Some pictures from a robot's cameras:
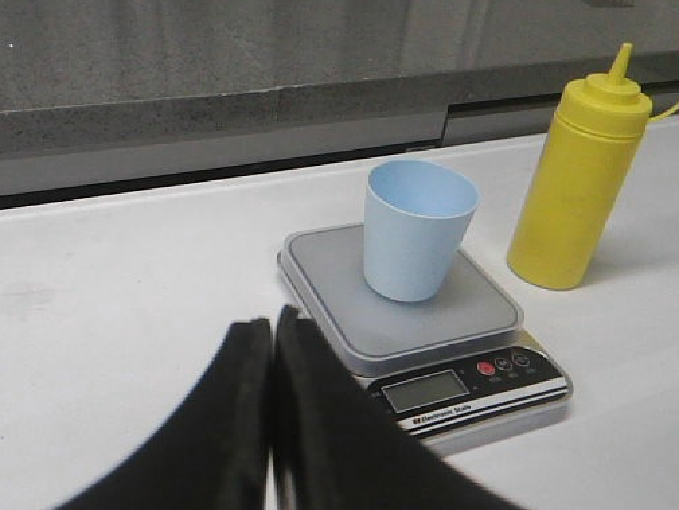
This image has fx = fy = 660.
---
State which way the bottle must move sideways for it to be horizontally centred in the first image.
left
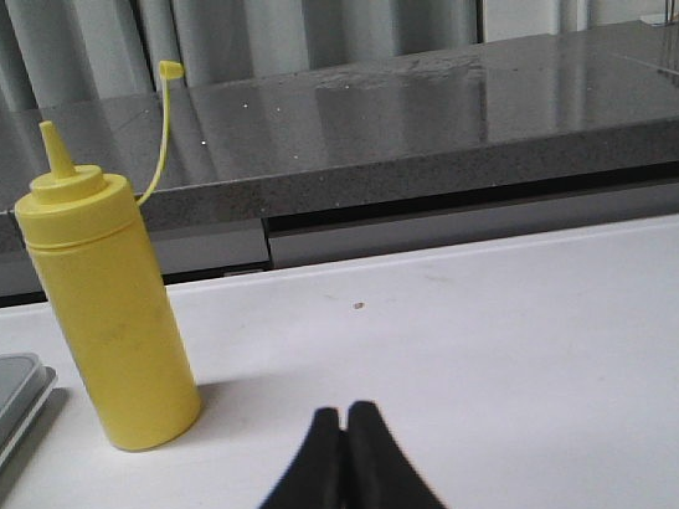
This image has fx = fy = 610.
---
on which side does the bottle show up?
left
